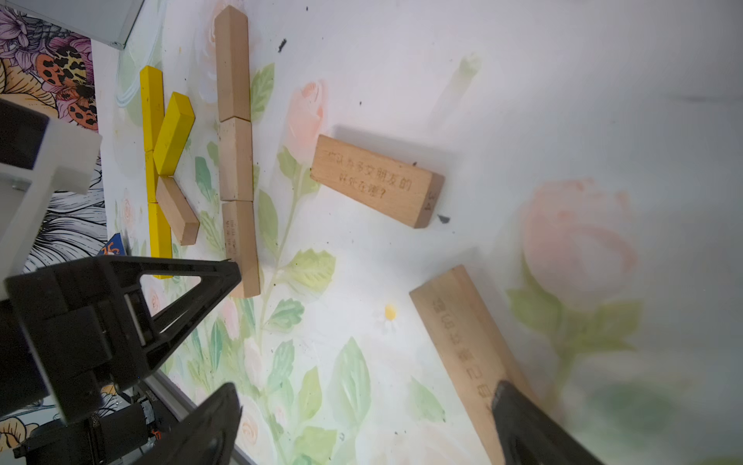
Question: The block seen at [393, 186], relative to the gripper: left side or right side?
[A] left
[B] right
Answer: [B] right

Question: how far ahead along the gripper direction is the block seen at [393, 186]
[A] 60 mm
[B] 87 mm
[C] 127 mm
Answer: [A] 60 mm

